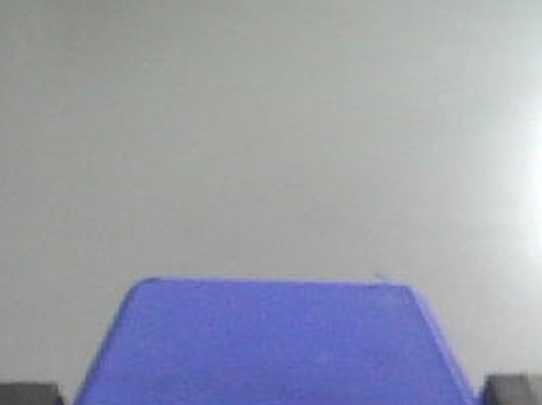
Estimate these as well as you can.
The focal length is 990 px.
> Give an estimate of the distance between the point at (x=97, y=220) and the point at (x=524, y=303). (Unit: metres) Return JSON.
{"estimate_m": 0.75}
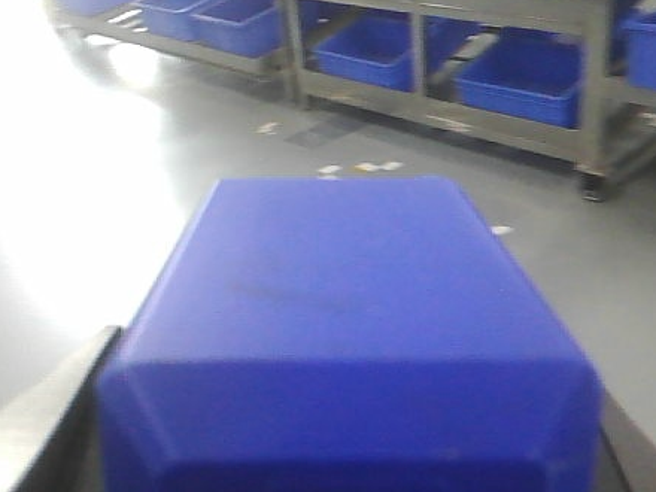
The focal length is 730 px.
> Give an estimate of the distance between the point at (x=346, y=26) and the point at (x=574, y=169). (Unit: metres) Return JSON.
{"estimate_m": 1.09}
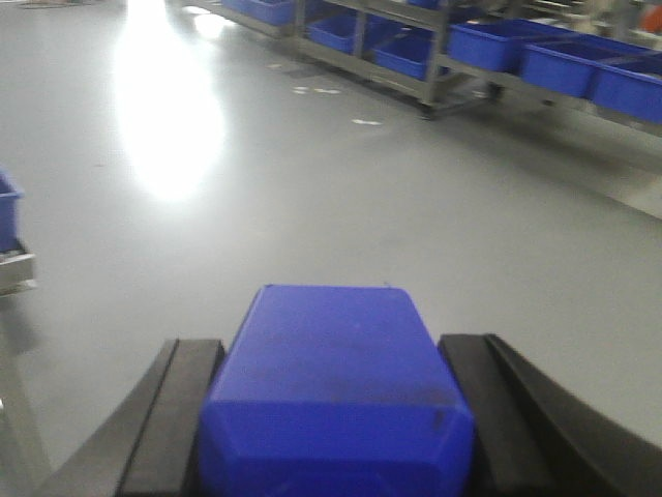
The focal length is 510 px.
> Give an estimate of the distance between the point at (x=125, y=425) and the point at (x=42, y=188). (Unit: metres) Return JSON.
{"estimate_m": 2.36}
